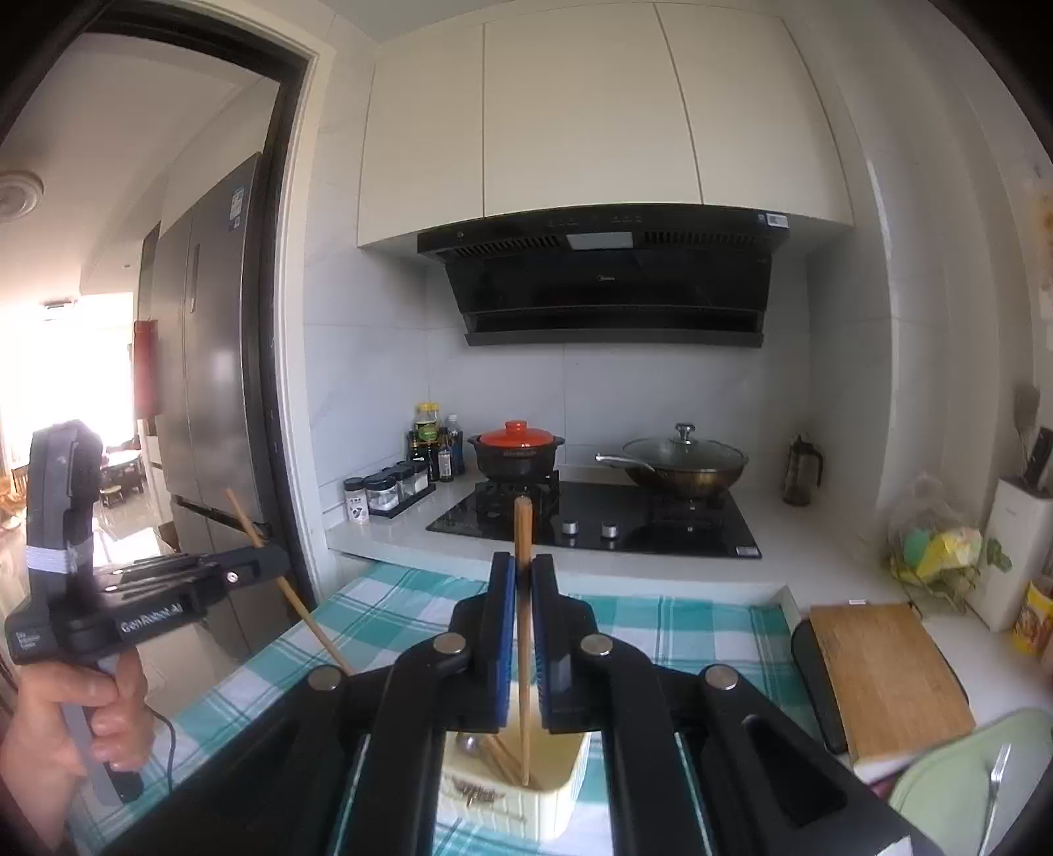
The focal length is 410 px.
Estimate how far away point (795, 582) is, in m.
0.596
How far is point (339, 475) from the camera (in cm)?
97.0
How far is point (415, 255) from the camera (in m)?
1.112
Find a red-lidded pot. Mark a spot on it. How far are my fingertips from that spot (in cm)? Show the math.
Where the fingertips would meet: pixel (523, 567), depth ≈ 12.9 cm
Red-lidded pot: pixel (517, 453), depth ≈ 97.4 cm
Forward = object depth − fingertip depth = 97.4 − 12.9 = 84.5 cm
Right of the fingertips ≈ -0.7 cm
Down from the fingertips ≈ -4.3 cm
Straight-line distance = √(forward² + right² + down²) = √(84.5² + (-0.7)² + (-4.3)²) = 84.6 cm
